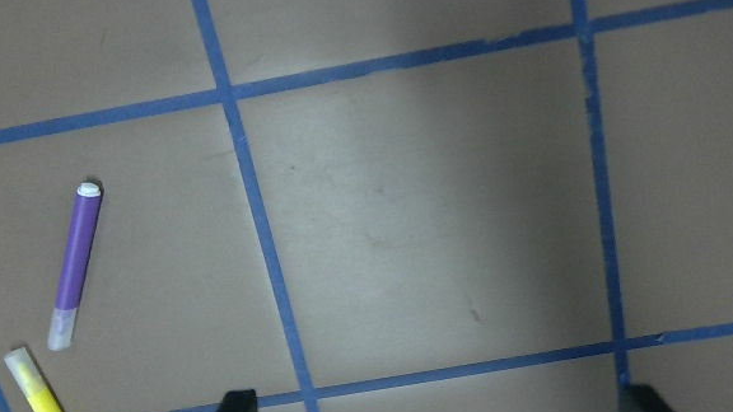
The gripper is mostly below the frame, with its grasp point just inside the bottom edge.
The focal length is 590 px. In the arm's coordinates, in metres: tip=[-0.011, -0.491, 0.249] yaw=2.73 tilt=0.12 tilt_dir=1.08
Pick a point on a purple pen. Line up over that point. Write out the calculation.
Purple pen: pixel (87, 201)
Where the gripper would land: (412, 182)
Gap right in the image: about -0.223 m
Gap up in the image: about -0.006 m
Image right, in the arm's axes = (cos(yaw), sin(yaw)) = (cos(2.73), sin(2.73)) = (-0.916, 0.400)
Image up, in the arm's axes = (-sin(yaw), cos(yaw)) = (-0.400, -0.916)
Move = gap right * image right + gap up * image up = -0.223 * (-0.916, 0.400) + (-0.006) * (-0.400, -0.916) = (0.207, -0.084) m
New position = tip + move = (-0.011, -0.491) + (0.207, -0.084) = (0.196, -0.575) m
Length of the move = sqrt(0.207^2 + (-0.084)^2) = 0.223 m
Lined up before moving (within 0.02 m)? 0.223 >= 0.02, so no
